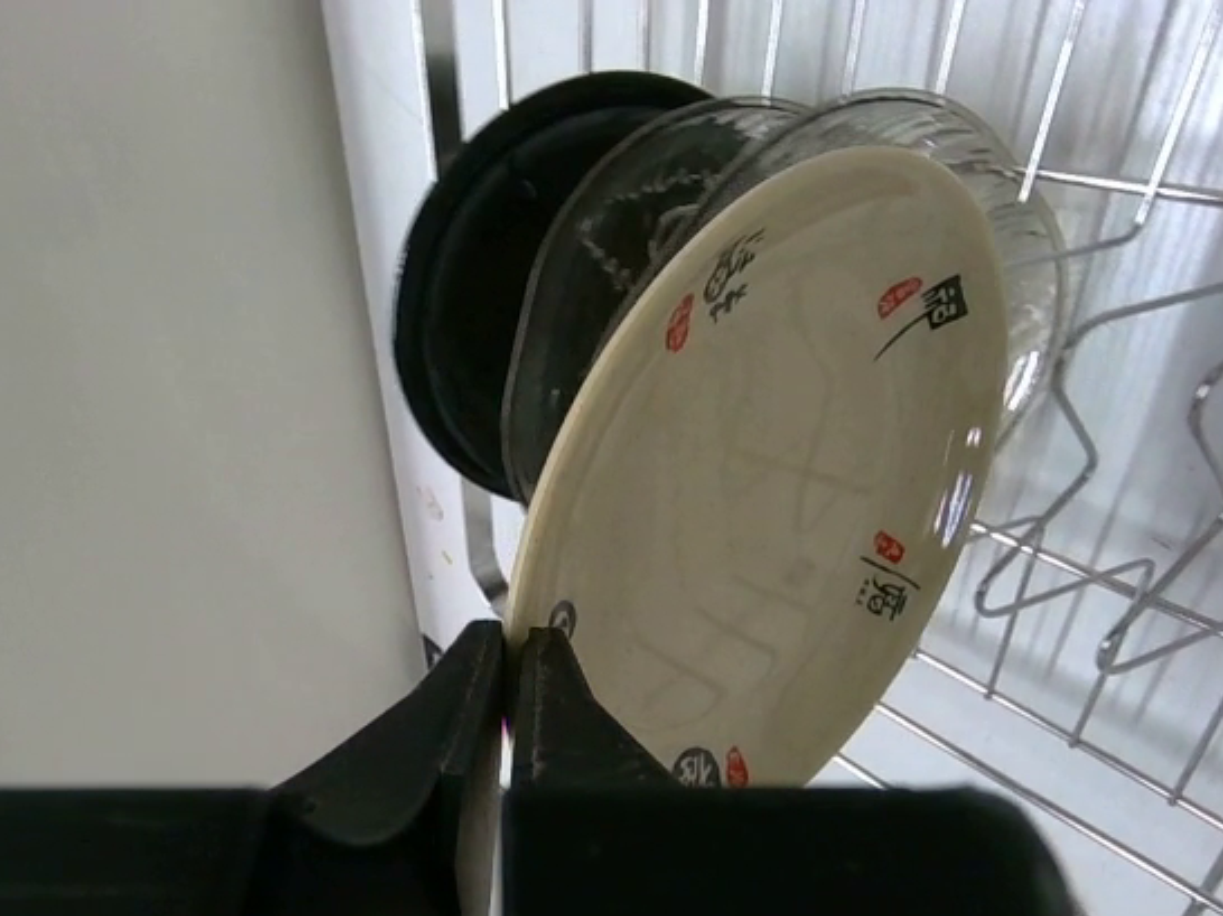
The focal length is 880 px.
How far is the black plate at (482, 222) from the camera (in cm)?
27.1
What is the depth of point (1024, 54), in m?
0.244
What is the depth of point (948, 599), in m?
0.335
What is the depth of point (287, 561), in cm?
66.6
